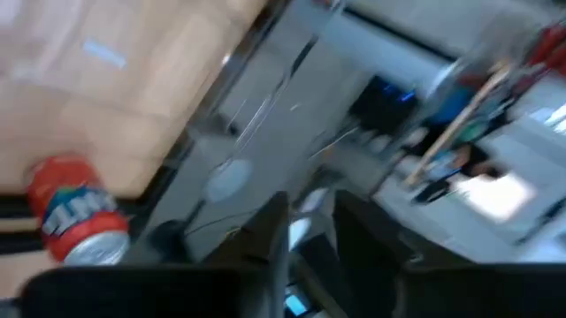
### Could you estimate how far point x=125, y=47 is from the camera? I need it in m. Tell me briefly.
The z-distance from the camera to point x=125, y=47 is 0.29m.

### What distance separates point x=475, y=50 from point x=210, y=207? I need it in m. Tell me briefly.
The distance of point x=475, y=50 from point x=210, y=207 is about 3.37m.

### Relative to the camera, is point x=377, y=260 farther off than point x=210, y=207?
No.

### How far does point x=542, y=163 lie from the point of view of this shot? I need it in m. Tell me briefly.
Point x=542, y=163 has a depth from the camera of 2.86m.

